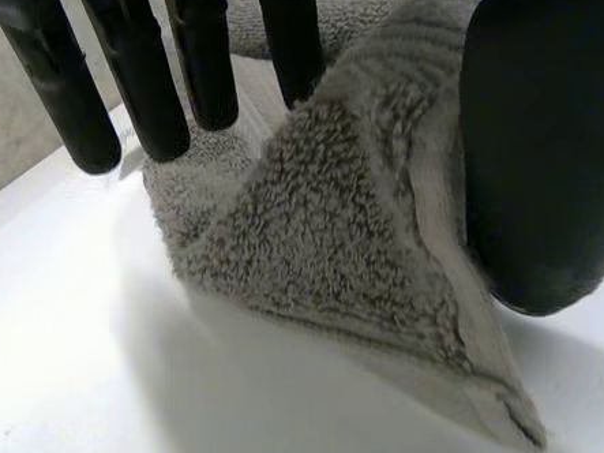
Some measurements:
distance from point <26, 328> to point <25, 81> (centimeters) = 40.0
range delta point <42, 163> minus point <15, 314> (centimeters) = 30.0
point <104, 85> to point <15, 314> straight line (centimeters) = 39.4
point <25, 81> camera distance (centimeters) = 55.8
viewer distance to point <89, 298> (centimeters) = 24.8
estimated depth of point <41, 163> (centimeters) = 57.1
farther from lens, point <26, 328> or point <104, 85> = point <104, 85>
